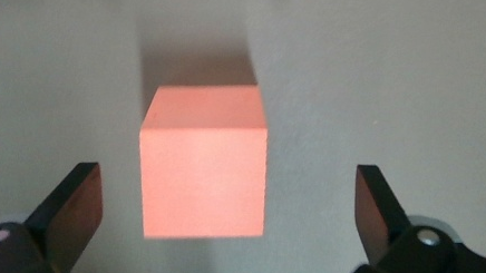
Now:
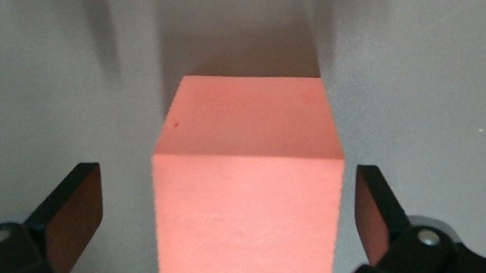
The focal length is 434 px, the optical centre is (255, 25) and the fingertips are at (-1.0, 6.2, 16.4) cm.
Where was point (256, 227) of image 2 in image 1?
[210, 182]
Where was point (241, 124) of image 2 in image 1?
[199, 113]
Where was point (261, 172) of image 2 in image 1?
[212, 141]
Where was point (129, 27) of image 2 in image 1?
[119, 53]
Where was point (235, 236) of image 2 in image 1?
[196, 190]
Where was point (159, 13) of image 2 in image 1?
[141, 43]
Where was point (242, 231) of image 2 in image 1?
[200, 185]
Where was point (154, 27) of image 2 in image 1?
[137, 53]
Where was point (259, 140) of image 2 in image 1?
[211, 122]
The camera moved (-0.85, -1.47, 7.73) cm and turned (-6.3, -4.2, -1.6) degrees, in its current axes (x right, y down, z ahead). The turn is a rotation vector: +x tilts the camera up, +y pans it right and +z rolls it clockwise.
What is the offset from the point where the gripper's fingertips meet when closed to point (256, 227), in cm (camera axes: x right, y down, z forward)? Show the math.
Match in image 1: (210, 182)
Lens distortion: small
Corrected for the turn = (210, 182) rotated by (6.3, 4.2, 1.6) degrees = (239, 128)
Shift in y = 128 - 227 = -99 px
Pixels from centre = 128 - 25 = 103 px
Depth = (focal length × move down - pixels from centre × move ahead) / shift = (434 × (-1.47) - 103 × 7.73) / (-99) = (-637.98 - 796.19) / (-99) = -1434.17 / (-99) = 14.5 cm
Right of the camera = (x - centre x) × depth / focal length = (256 - 255) × 14.5 / 434 = 0.0 cm
Down from the camera = (y - centre y) × depth / focal length = (227 - 25) × 14.5 / 434 = 6.7 cm
Offset = (right, down, depth) - fingertips = (0.0, 6.7, 14.5) - (-1.0, 6.2, 16.4) = (1.0, 0.5, -1.9) cm
Between the fingers? yes
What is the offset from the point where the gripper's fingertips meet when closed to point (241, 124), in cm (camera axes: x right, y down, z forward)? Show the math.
Match in image 1: (199, 113)
Lens distortion: small
Corrected for the turn = (199, 113) rotated by (6.3, 4.2, 1.6) degrees = (230, 63)
Shift in y = 63 - 124 = -61 px
Pixels from centre = 63 - 25 = 38 px
Depth = (focal length × move down - pixels from centre × move ahead) / shift = (434 × (-1.47) - 38 × 7.73) / (-61) = (-637.98 - 293.74) / (-61) = -931.72 / (-61) = 15.3 cm
Right of the camera = (x - centre x) × depth / focal length = (241 - 255) × 15.3 / 434 = -0.5 cm
Down from the camera = (y - centre y) × depth / focal length = (124 - 25) × 15.3 / 434 = 3.5 cm
Offset = (right, down, depth) - fingertips = (-0.5, 3.5, 15.3) - (-1.0, 6.2, 16.4) = (0.5, -2.7, -1.1) cm
Between the fingers? no
